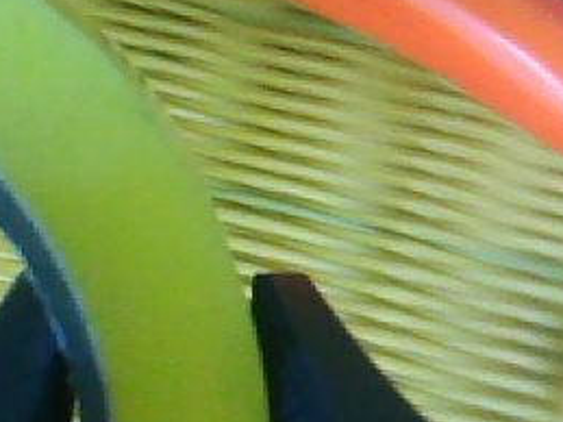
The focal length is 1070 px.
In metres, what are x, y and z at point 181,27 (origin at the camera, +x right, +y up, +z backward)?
(-0.025, 0.047, -0.271)

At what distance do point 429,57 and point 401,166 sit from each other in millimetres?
30

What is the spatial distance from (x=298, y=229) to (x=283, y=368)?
176 mm

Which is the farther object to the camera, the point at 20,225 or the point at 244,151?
the point at 244,151

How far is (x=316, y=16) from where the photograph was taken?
0.272 m

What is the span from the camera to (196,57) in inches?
10.66

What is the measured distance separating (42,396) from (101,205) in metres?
0.016

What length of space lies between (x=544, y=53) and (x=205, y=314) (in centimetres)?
17.5

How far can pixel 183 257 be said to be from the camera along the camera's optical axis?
0.296ft

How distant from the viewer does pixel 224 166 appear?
27.1cm

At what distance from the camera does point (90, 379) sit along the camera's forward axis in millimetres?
91

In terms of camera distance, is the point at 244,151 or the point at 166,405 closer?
the point at 166,405

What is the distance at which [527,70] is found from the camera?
25.0cm

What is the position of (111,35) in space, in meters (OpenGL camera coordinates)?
(-0.043, 0.045, -0.270)

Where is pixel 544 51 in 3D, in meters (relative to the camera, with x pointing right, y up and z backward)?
(0.059, 0.036, -0.248)

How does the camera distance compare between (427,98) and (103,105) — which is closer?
(103,105)

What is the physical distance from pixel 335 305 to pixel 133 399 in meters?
0.181

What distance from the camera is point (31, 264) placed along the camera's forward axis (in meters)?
0.089

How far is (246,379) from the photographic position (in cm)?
9.4

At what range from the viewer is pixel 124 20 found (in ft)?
0.884

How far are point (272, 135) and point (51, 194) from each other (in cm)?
18.7
